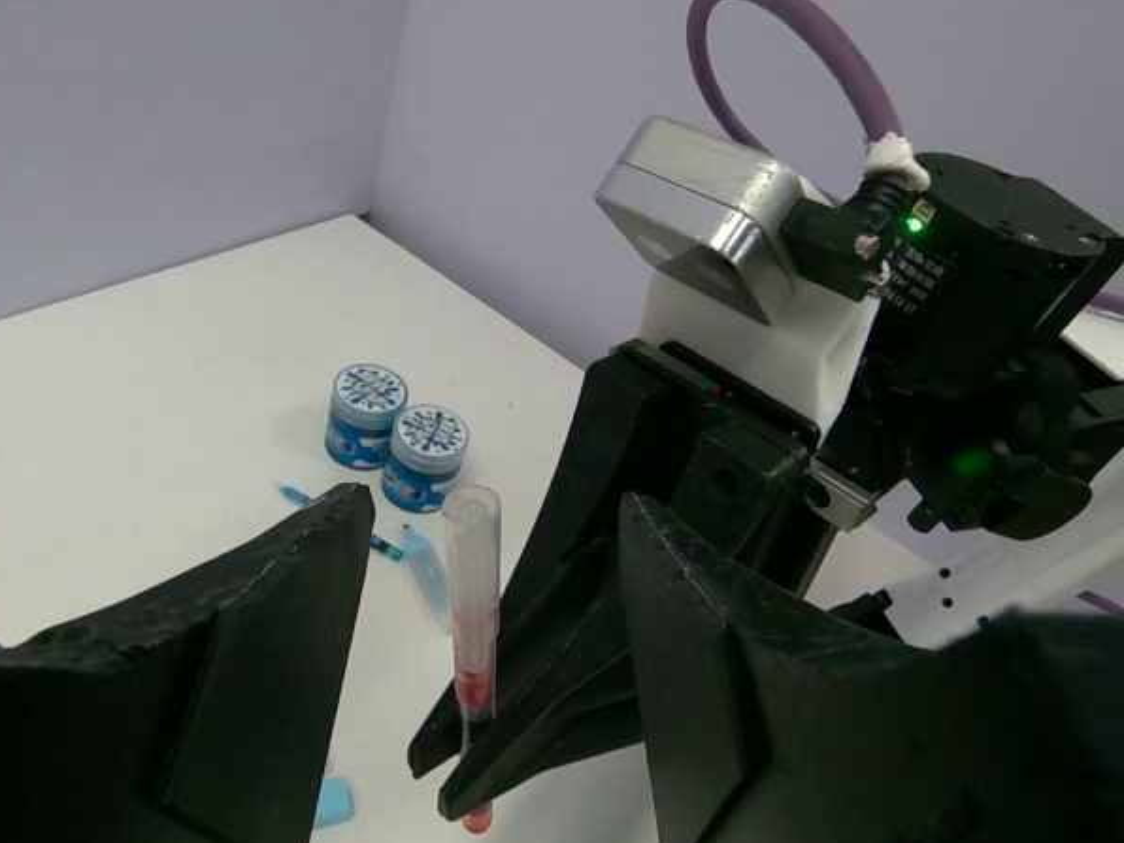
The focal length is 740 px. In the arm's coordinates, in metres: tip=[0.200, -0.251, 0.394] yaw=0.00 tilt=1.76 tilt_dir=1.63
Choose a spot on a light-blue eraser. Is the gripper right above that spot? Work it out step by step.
Light-blue eraser: pixel (334, 808)
Where the gripper would land: (490, 507)
Error right in the image ≈ -0.002 m
Error up in the image ≈ 0.089 m (as if seen from straight overhead; perspective puts the point's pixel below the landing spot)
Image right, in the arm's axes = (cos(yaw), sin(yaw)) = (cos(0.00), sin(0.00)) = (1.000, 0.000)
Image up, in the arm's axes = (-sin(yaw), cos(yaw)) = (0.000, 1.000)
Move = error right × image right + error up × image up = -0.002 × (1.000, 0.000) + 0.089 × (0.000, 1.000) = (-0.002, 0.089) m
Goal = tip + move = (0.200, -0.251) + (-0.002, 0.089) = (0.198, -0.162) m
Distance to move = √((-0.002)² + 0.089²) = 0.089 m
Lined up (within 0.02 m)? 0.089 ≥ 0.02, so no
